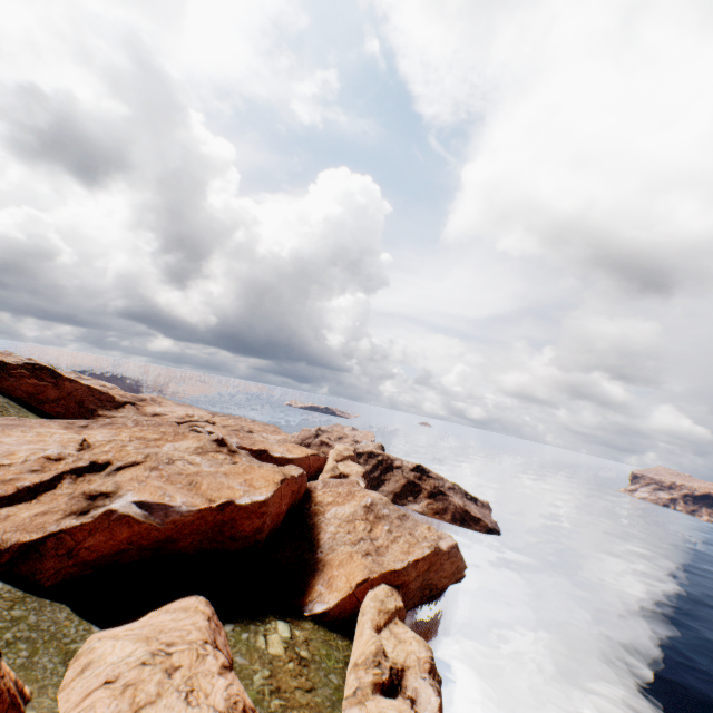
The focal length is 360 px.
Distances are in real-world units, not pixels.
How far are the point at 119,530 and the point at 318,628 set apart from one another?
2053 centimetres

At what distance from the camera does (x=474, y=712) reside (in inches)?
1214

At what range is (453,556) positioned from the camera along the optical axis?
46.5m

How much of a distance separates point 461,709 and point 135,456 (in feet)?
134

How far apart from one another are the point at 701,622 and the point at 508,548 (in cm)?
2855

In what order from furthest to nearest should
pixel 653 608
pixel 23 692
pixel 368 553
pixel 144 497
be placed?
pixel 653 608 → pixel 368 553 → pixel 144 497 → pixel 23 692

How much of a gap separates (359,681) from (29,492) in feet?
106

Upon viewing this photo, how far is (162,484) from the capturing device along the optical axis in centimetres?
3691

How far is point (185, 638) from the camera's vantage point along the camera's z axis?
22.7 m

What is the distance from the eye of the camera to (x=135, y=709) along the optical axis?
1739cm

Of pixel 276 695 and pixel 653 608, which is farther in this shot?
pixel 653 608

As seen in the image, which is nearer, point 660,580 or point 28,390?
point 28,390

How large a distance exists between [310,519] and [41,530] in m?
34.5

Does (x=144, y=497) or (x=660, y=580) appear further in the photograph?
(x=660, y=580)

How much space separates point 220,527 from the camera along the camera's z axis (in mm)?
37750

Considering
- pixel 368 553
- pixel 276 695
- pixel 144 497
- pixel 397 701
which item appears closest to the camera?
pixel 276 695

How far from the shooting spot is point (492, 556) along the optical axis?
2552 inches

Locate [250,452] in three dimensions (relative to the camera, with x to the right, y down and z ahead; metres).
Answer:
(-20.44, 18.52, 68.50)

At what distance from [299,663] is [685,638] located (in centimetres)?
5748

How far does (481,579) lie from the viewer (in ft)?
180

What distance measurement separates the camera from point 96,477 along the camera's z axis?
121 feet

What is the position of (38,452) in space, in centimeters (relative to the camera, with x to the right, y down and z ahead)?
(-3407, 1032, 3819)

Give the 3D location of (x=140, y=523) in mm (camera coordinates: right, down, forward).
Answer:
(-17933, 13855, 29656)
